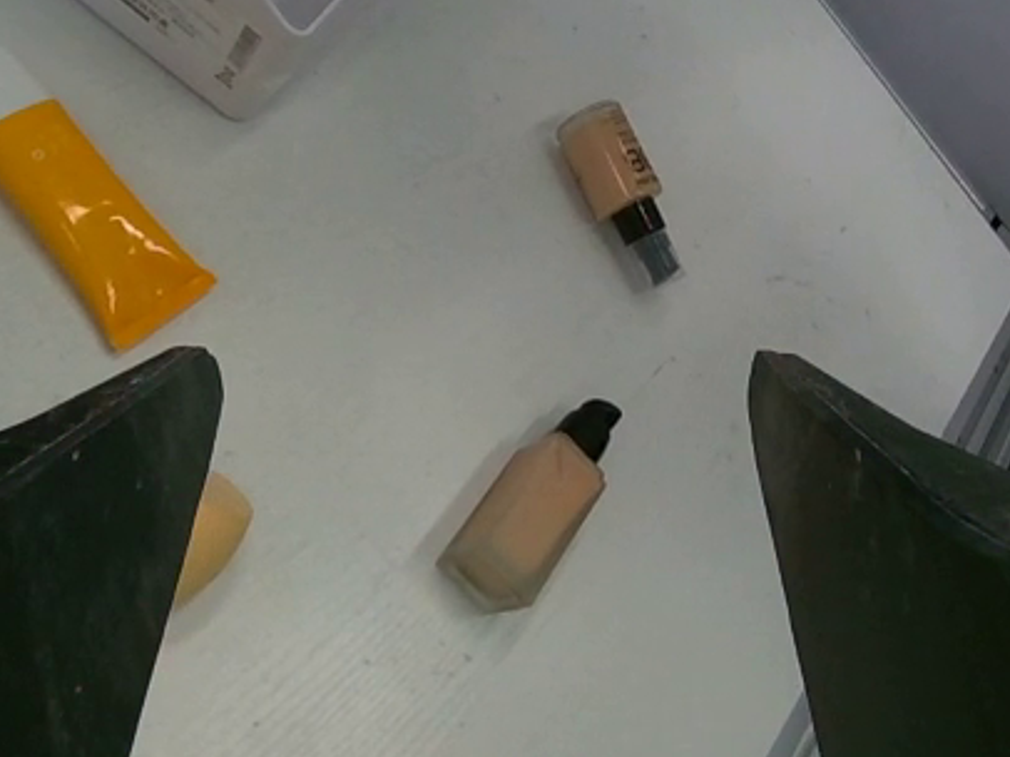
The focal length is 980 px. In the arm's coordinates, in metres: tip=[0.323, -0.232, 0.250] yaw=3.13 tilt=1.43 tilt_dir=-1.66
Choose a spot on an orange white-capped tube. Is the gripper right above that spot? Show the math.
Orange white-capped tube: pixel (115, 252)
Where the gripper would land: (139, 610)
Offset right in the image ~ -0.035 m
Offset up in the image ~ 0.117 m
Image right, in the arm's axes = (cos(yaw), sin(yaw)) = (cos(3.13), sin(3.13)) = (-1.000, 0.012)
Image up, in the arm's axes = (-sin(yaw), cos(yaw)) = (-0.012, -1.000)
Move = offset right * image right + offset up * image up = -0.035 * (-1.000, 0.012) + 0.117 * (-0.012, -1.000) = (0.034, -0.117) m
New position = tip + move = (0.323, -0.232) + (0.034, -0.117) = (0.357, -0.349) m
Length of the move = sqrt(0.034**2 + (-0.117)**2) = 0.122 m
Lined up (within 0.02 m)? 0.122 >= 0.02, so no
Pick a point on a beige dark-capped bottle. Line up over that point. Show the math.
Beige dark-capped bottle: pixel (518, 534)
Where the gripper would land: (139, 610)
Offset right in the image ~ 0.129 m
Offset up in the image ~ 0.037 m
Image right, in the arm's axes = (cos(yaw), sin(yaw)) = (cos(3.13), sin(3.13)) = (-1.000, 0.012)
Image up, in the arm's axes = (-sin(yaw), cos(yaw)) = (-0.012, -1.000)
Move = offset right * image right + offset up * image up = 0.129 * (-1.000, 0.012) + 0.037 * (-0.012, -1.000) = (-0.129, -0.035) m
New position = tip + move = (0.323, -0.232) + (-0.129, -0.035) = (0.194, -0.267) m
Length of the move = sqrt((-0.129)**2 + (-0.035)**2) = 0.134 m
Lined up already (within 0.02 m)? 0.134 >= 0.02, so no
